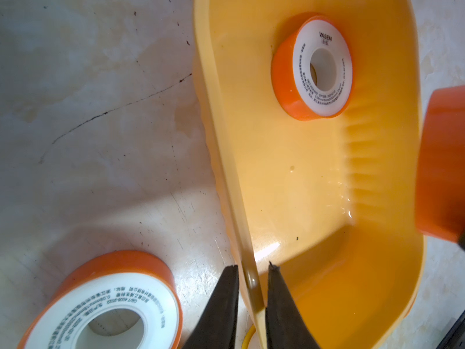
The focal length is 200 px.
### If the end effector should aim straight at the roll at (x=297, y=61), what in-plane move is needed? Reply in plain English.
To center the roll at (x=297, y=61) on the tool axis, the gripper moves 3.5 centimeters right and 8.9 centimeters up.

